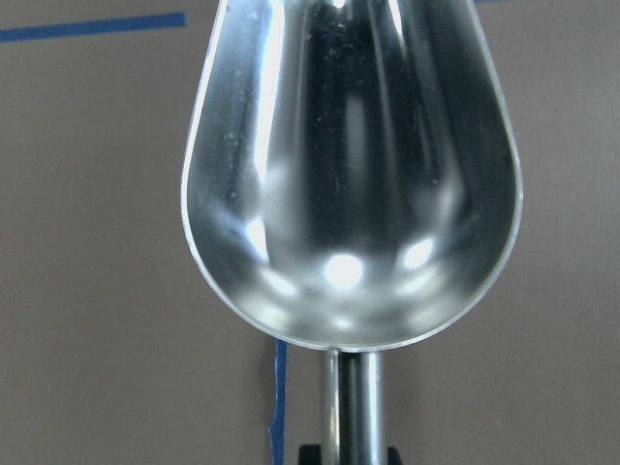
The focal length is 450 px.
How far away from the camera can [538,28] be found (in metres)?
0.277

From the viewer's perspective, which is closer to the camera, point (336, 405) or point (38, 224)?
point (336, 405)

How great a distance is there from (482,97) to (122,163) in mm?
244

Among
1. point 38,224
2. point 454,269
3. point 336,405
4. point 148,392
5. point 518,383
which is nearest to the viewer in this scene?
point 336,405

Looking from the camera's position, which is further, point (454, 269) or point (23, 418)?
point (23, 418)

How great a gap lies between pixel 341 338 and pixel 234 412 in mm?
175

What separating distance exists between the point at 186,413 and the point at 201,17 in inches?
10.48

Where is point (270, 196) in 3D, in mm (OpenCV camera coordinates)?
(-14, -12, 153)

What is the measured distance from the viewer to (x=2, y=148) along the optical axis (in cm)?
32.6

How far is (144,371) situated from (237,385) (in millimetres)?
62

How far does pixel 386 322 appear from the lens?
133 mm

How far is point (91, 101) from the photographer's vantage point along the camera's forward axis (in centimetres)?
32.0

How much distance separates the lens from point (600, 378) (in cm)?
24.6

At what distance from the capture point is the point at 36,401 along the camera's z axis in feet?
0.968

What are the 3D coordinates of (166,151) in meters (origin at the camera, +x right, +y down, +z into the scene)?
(-0.099, -0.054, 0.306)

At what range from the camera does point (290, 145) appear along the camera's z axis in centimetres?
15.8

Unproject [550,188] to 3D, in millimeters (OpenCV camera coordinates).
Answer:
(141, -25, 264)

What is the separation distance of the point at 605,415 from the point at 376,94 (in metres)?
0.219

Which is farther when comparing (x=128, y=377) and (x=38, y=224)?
(x=38, y=224)

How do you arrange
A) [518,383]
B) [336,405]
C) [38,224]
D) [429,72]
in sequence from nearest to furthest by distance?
[336,405] → [429,72] → [518,383] → [38,224]

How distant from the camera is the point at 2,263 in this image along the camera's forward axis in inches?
12.33

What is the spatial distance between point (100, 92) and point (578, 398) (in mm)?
362

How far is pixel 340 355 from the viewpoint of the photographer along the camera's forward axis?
4.49 inches
